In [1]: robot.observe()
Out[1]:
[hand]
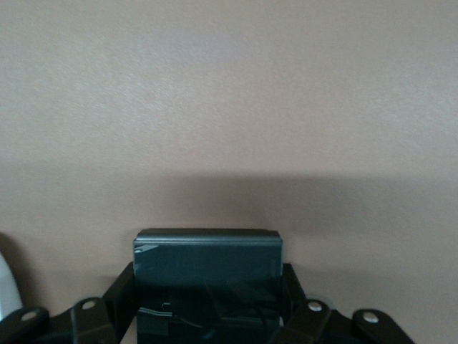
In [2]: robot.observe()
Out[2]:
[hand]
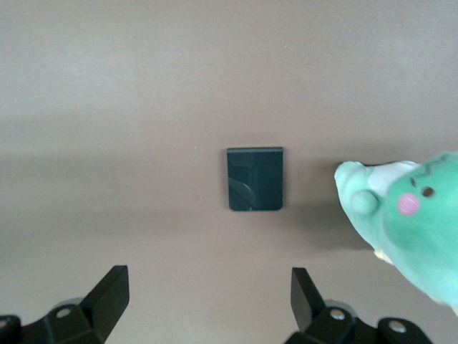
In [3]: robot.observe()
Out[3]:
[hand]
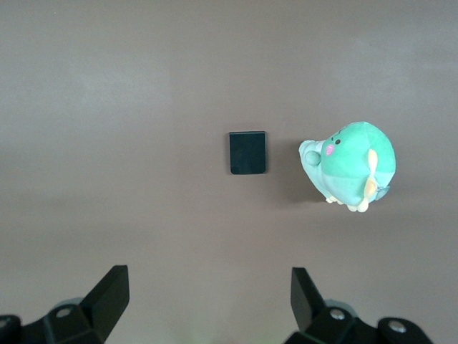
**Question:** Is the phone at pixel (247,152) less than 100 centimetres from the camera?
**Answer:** yes

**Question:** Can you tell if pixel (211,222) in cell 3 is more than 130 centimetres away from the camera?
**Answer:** no

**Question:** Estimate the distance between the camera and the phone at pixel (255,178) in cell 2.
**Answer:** 36 centimetres

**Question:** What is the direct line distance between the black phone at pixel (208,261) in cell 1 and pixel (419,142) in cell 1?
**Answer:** 13 centimetres

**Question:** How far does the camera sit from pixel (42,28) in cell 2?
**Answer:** 34 centimetres

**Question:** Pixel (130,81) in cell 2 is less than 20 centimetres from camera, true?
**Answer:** no

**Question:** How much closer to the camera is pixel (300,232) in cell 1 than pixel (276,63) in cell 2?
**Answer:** 19 centimetres

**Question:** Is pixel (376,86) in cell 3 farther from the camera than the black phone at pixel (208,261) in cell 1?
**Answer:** yes

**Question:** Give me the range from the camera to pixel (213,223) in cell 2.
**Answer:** 39 centimetres

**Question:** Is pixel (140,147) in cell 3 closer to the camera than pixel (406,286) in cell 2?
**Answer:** no

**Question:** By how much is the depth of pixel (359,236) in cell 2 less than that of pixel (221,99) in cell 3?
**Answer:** 17 centimetres

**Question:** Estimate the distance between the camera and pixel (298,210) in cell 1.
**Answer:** 15 centimetres

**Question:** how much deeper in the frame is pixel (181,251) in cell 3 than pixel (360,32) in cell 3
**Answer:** 9 centimetres

